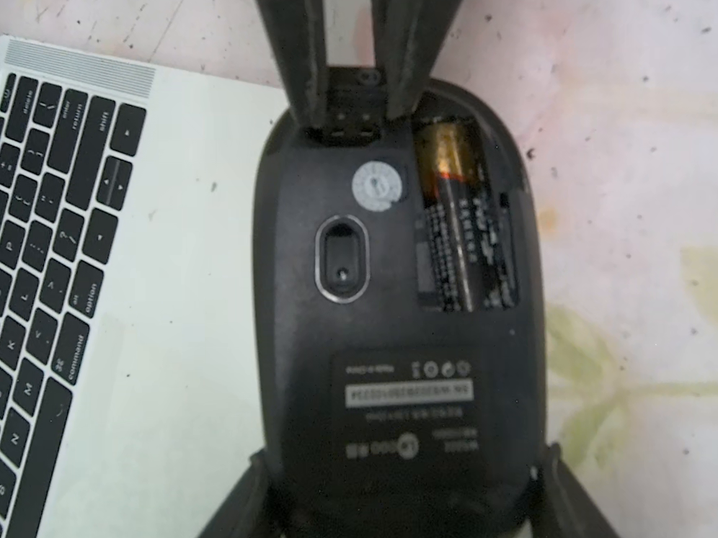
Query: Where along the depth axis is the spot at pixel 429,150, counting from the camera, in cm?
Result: Somewhere near 9.4 cm.
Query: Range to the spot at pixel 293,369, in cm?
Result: Estimated at 9.0 cm.
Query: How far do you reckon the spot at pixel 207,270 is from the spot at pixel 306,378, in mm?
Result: That's roughly 81 mm.
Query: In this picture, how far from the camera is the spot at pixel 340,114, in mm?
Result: It's roughly 94 mm from the lens.
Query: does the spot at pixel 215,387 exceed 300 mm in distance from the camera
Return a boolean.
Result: False
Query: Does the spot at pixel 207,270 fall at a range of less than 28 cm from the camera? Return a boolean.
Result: True
